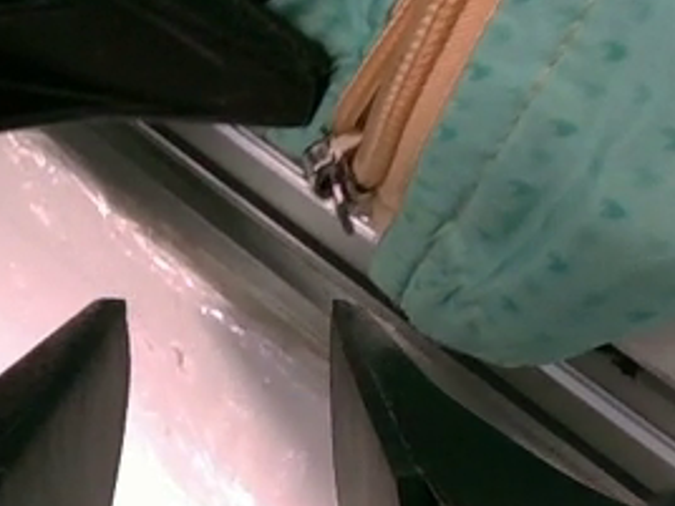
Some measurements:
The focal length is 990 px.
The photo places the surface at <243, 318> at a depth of 16.6 cm.
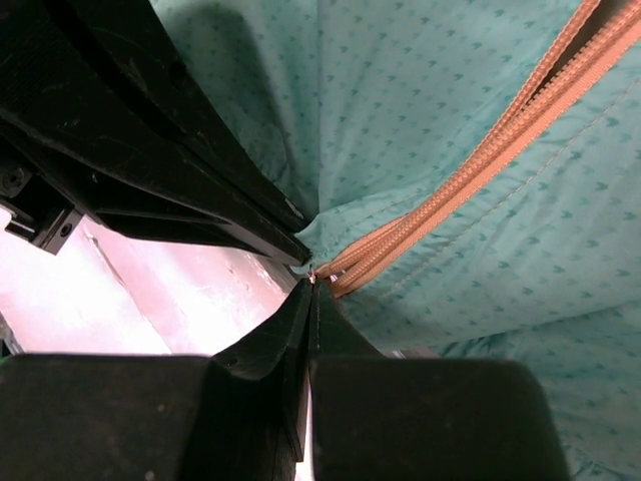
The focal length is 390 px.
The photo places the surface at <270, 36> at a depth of 15.2 cm.
